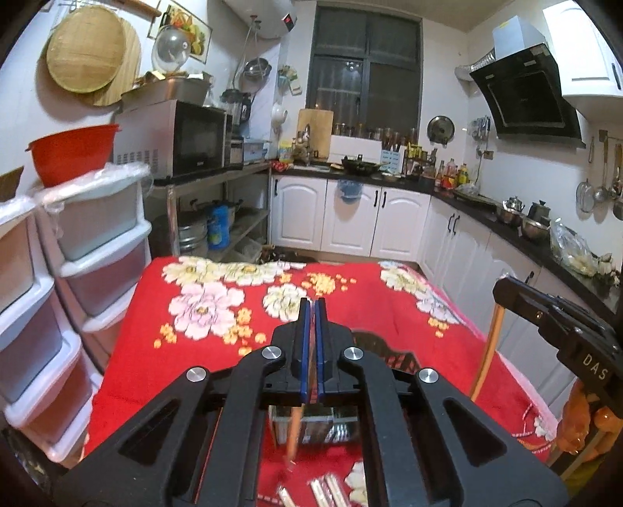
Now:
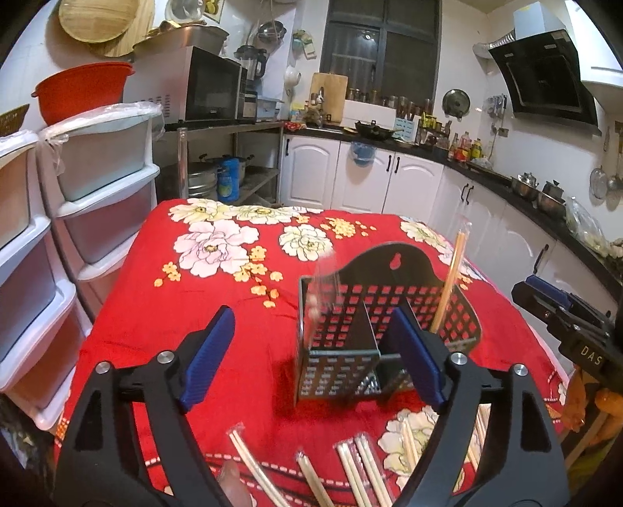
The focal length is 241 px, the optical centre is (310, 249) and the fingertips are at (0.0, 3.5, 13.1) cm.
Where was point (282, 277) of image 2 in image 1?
[265, 338]
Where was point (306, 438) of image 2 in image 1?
[285, 475]
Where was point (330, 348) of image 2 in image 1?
[303, 403]
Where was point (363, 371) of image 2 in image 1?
[330, 423]
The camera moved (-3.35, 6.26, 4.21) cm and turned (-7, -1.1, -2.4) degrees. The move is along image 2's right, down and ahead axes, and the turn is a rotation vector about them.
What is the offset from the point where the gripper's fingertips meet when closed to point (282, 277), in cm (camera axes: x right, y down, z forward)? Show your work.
Match in image 1: (265, 338)
Lens distortion: too large to triangulate
Depth ~ 38.9 cm
Right of the camera ~ -4.7 cm
Down from the camera ~ 4.6 cm
Offset = (right, down, depth) - fingertips = (-4.7, 4.6, 38.9) - (0.0, 3.5, 13.1) = (-4.7, 1.1, 25.8) cm
Between the fingers? no
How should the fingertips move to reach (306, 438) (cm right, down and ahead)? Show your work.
Match in image 1: (285, 475)
Lens distortion: too large to triangulate
Depth ~ 18.2 cm
Right of the camera ~ -0.4 cm
Down from the camera ~ 18.5 cm
Offset = (right, down, depth) - fingertips = (-0.4, 18.5, 18.2) - (0.0, 3.5, 13.1) = (-0.4, 15.0, 5.1) cm
Between the fingers? no
